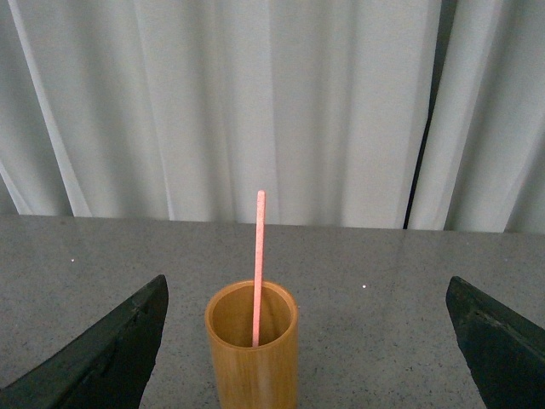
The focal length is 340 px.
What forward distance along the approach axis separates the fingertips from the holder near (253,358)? 93 mm.
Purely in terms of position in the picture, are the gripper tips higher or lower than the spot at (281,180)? In the picture, the gripper tips appear lower than the spot at (281,180).
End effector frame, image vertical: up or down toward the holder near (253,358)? In the picture, down.
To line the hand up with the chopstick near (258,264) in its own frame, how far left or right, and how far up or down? Move 22 mm left and 132 mm down.
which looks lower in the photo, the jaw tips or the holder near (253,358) The holder near (253,358) is lower in the photo.
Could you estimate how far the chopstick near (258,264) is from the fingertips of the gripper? Distance is 216 mm.
